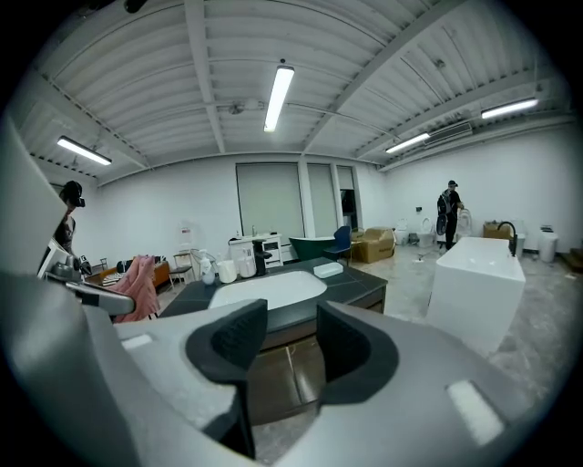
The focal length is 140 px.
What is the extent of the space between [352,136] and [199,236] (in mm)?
4191

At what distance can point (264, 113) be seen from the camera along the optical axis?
1.902m

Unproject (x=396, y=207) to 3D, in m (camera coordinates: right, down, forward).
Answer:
(3.559, -0.869, 4.013)

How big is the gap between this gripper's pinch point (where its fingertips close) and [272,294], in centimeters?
42.7

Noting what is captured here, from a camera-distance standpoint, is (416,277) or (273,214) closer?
(416,277)

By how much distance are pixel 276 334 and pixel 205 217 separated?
3078mm

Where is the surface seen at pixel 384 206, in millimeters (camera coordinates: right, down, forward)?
(3233, -923, 4258)

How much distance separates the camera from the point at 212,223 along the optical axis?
8.972 feet

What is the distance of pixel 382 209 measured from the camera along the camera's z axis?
13.820ft

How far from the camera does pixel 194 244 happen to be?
2600 millimetres

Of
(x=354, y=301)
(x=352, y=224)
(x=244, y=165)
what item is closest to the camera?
(x=354, y=301)

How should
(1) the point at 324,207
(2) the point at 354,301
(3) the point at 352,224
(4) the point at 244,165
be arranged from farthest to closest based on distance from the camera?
(3) the point at 352,224, (1) the point at 324,207, (4) the point at 244,165, (2) the point at 354,301

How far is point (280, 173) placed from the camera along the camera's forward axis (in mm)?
3328

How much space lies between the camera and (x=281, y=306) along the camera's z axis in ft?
1.324

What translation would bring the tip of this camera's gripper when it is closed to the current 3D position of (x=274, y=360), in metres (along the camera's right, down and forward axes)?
(-0.044, 0.306, 0.196)

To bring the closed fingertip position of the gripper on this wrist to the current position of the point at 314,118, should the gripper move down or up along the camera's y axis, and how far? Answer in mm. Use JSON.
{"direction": "up", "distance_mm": 2222}

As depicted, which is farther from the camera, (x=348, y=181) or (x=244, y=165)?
(x=348, y=181)

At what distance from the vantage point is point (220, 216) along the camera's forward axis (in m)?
2.791

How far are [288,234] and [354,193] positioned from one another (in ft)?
8.401

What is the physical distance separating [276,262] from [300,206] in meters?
1.581

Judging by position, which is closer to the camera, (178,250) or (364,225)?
(178,250)

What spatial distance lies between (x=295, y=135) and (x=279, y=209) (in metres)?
1.760

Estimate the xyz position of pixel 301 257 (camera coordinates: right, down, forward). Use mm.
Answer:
(184, 541, 2967)

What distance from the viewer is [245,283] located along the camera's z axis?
607 mm

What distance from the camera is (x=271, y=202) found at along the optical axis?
3.275 metres

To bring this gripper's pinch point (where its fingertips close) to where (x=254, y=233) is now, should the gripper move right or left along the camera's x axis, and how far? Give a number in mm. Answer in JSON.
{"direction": "left", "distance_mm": 825}

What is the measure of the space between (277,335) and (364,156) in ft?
15.941
